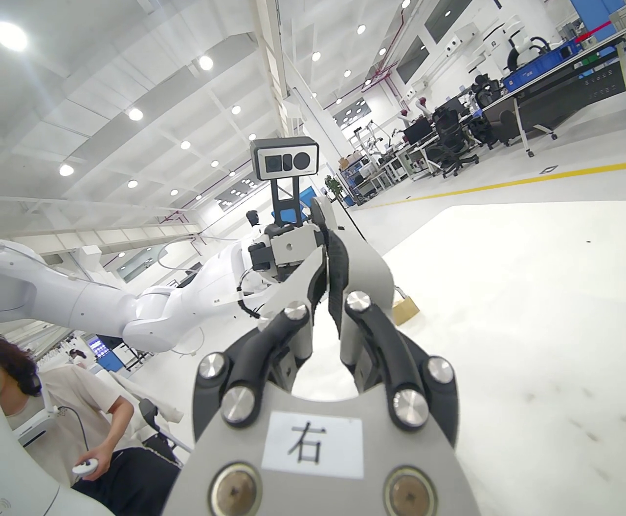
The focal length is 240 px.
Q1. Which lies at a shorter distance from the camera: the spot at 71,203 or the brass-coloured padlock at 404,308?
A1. The spot at 71,203 and the brass-coloured padlock at 404,308 differ in depth, and the closer of them is the brass-coloured padlock at 404,308.

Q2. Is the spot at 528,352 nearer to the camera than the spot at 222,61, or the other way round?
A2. From the camera's viewpoint, the closer of the spot at 222,61 and the spot at 528,352 is the spot at 528,352.

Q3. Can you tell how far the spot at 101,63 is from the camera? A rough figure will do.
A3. The camera's distance to the spot at 101,63 comes out to 2.4 m.

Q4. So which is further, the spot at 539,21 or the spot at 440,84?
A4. Of the pair the spot at 539,21 and the spot at 440,84, the one farther out is the spot at 440,84.

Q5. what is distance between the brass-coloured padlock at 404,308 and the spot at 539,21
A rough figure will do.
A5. The distance separating the brass-coloured padlock at 404,308 and the spot at 539,21 is roughly 7.3 m.

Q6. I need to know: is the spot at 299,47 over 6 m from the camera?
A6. nope

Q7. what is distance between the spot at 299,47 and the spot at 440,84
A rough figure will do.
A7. From the spot at 299,47 to the spot at 440,84 it is 4.1 m.

